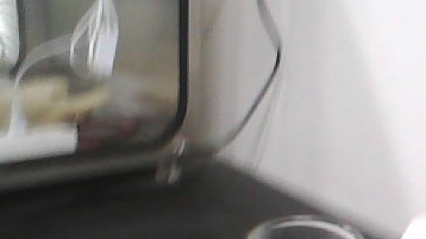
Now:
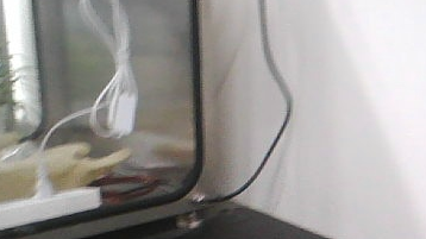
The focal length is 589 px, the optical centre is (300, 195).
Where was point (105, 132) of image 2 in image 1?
[84, 72]
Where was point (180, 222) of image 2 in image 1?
[159, 173]
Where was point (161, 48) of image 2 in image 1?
out of view
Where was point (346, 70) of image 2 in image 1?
[341, 24]
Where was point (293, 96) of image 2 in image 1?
[282, 46]
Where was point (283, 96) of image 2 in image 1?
[273, 46]
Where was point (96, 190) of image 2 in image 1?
[73, 133]
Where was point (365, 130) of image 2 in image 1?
[357, 88]
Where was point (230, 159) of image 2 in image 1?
[215, 110]
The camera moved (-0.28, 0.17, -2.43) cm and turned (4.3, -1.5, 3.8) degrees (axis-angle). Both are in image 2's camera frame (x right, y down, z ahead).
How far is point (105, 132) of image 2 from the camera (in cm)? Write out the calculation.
In image 1: (84, 72)
Lens distortion: small
With the camera's turn undone = (84, 72) rotated by (-4.3, 1.5, -3.8) degrees = (98, 132)
Shift in x = 98 - 105 = -7 px, too small to triangulate
Depth by eye ≈ 90.8 cm
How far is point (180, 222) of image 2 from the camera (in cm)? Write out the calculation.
In image 1: (159, 173)
Lens distortion: small
With the camera's turn undone = (159, 173) rotated by (-4.3, 1.5, -3.8) degrees = (175, 226)
Shift in x = 175 - 180 = -5 px, too small to triangulate
Depth by eye ≈ 102.0 cm
